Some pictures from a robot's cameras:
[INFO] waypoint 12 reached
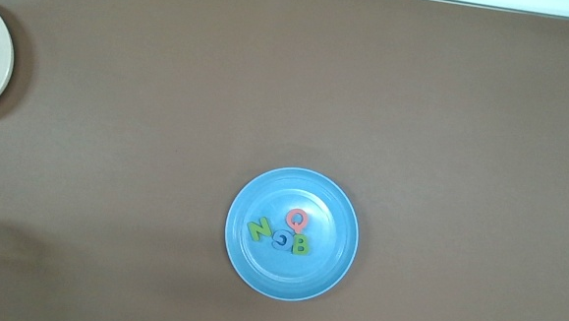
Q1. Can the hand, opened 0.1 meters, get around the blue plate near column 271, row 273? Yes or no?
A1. no

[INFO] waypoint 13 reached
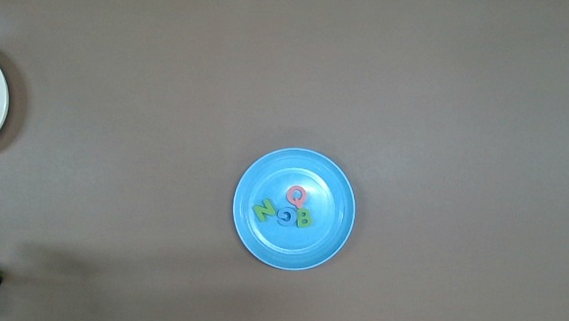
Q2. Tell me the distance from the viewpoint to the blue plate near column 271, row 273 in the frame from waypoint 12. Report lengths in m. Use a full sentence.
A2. The depth of the blue plate near column 271, row 273 in the frame from waypoint 12 is 0.579 meters.

